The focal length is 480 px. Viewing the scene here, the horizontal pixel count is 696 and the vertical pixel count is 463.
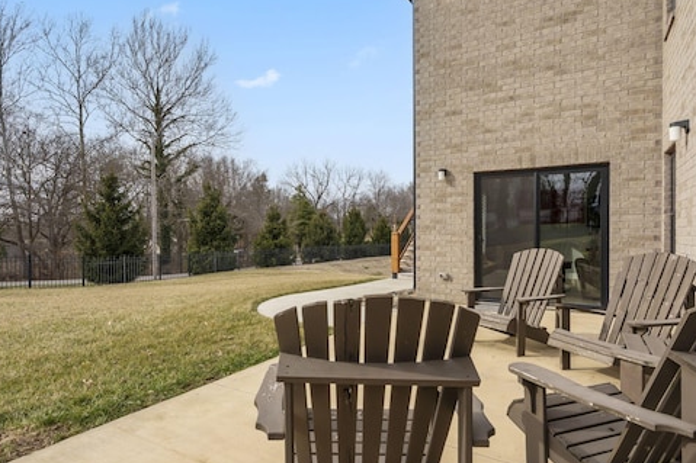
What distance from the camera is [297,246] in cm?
2770

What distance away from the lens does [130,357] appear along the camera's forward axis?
4886 millimetres

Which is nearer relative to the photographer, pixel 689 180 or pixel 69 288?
pixel 689 180

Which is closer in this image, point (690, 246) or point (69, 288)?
point (690, 246)

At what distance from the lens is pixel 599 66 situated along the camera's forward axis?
7284 millimetres

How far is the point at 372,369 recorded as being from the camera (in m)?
1.67

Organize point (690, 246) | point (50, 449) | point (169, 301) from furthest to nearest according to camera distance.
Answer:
1. point (169, 301)
2. point (690, 246)
3. point (50, 449)

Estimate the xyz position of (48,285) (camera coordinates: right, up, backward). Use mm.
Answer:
(-10146, -1820, -15835)

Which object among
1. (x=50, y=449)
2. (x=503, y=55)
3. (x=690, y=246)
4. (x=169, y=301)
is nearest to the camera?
(x=50, y=449)

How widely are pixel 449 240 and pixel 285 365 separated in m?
6.99

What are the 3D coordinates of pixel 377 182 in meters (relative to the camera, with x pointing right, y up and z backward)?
(2.74, 4.80, -47.16)

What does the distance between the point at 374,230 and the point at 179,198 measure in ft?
38.1

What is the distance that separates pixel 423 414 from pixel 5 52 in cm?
2764

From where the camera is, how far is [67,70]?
23.4 m

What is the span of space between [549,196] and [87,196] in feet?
64.0

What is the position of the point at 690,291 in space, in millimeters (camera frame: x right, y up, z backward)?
(2822, -493, -4107)

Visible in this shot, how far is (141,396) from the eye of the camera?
3686 mm

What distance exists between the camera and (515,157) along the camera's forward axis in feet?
25.7

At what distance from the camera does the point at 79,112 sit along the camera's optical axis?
23.4 metres

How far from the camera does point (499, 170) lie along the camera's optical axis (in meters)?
7.98

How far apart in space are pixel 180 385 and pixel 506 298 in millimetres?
3651

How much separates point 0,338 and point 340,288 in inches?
264

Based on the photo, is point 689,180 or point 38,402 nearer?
point 38,402
